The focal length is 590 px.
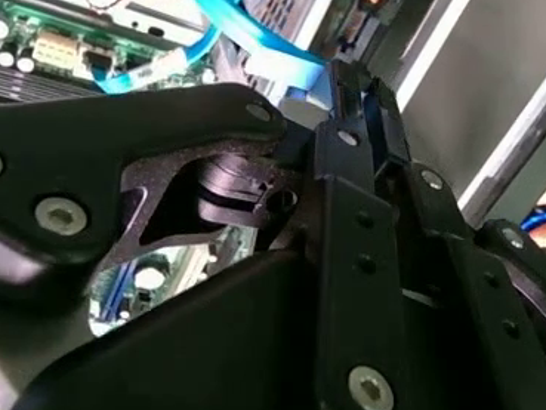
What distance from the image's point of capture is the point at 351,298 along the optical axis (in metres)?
0.077

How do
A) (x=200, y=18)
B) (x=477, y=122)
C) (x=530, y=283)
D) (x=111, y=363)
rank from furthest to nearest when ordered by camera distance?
(x=200, y=18), (x=477, y=122), (x=530, y=283), (x=111, y=363)

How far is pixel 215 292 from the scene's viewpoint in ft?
0.261

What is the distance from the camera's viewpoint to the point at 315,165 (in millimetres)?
109

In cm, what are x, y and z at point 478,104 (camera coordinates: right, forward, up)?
(8.8, 24.3, 4.3)

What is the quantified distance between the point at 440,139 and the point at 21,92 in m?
0.210

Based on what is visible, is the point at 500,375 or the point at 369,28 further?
the point at 369,28

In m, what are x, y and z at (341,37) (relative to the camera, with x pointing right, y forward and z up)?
(0.021, 0.178, 0.052)

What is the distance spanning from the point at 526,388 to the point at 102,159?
0.064m

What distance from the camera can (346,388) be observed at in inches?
2.57

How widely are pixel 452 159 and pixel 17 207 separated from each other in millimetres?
211

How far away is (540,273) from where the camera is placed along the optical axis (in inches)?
4.38

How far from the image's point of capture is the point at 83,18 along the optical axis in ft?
0.965

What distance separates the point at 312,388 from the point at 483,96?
8.12 inches

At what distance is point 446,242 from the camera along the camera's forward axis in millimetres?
100

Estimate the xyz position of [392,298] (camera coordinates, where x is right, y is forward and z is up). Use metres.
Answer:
(0.016, 0.080, -0.013)

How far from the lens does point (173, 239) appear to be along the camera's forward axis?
0.108m

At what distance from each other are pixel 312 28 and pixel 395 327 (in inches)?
4.86

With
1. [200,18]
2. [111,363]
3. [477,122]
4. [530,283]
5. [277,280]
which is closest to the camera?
[111,363]

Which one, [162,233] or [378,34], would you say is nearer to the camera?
[162,233]

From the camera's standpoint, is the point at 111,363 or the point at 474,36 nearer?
the point at 111,363

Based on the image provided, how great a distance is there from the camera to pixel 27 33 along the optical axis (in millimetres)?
287

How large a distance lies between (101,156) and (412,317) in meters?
0.052
